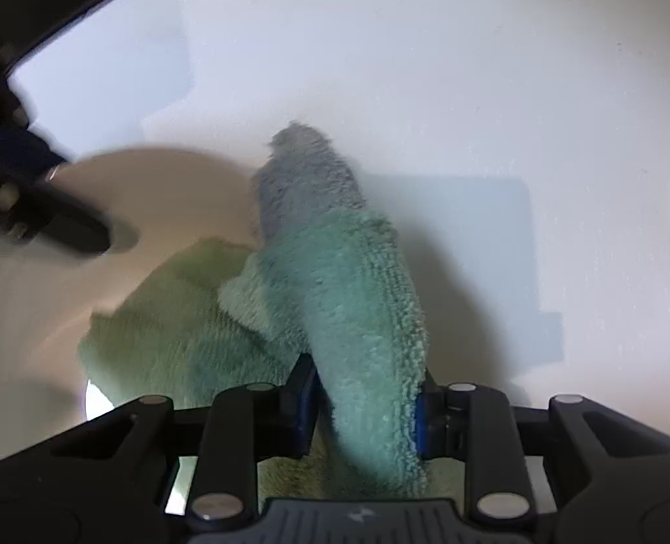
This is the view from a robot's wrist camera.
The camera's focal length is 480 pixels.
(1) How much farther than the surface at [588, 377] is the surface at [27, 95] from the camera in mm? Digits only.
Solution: 52
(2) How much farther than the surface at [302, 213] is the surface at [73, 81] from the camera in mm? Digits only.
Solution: 138
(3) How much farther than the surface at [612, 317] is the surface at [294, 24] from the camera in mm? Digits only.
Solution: 51
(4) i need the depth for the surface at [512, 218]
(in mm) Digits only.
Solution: 241
